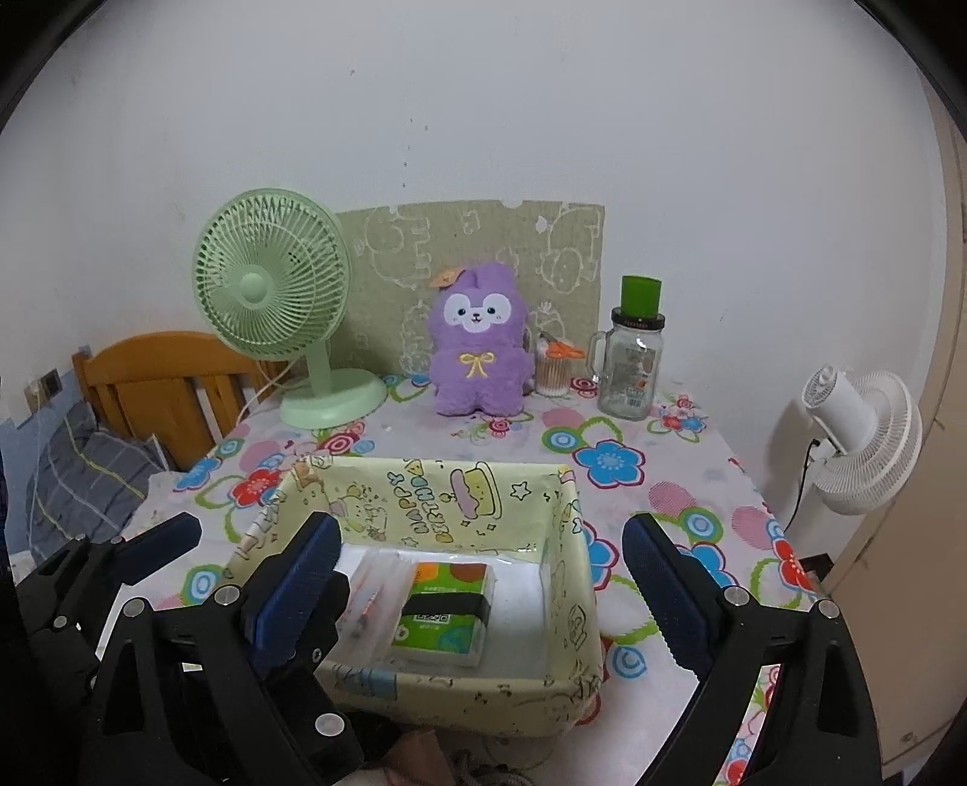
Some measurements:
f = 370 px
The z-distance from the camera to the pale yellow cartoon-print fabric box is 25 cm.
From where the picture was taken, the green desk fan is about 34 cm away.
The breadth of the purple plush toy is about 12 cm.
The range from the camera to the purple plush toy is 47 cm.
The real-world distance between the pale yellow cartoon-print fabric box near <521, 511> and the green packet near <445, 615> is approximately 9 cm.
